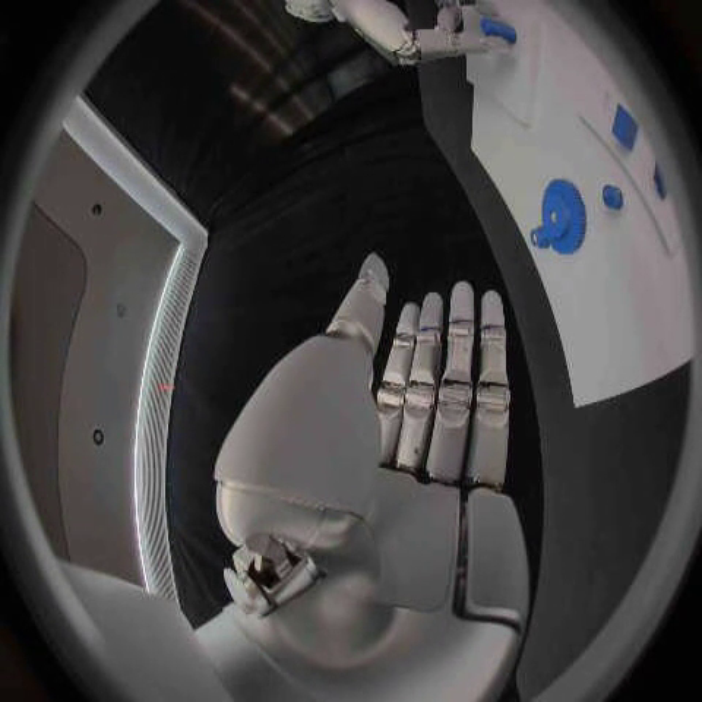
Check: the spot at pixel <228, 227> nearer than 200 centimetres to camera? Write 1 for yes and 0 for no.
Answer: 1
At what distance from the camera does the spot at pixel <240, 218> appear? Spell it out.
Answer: One hundred twenty-eight centimetres
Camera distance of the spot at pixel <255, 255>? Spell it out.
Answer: One hundred ten centimetres
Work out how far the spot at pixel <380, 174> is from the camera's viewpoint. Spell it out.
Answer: Eighty-four centimetres
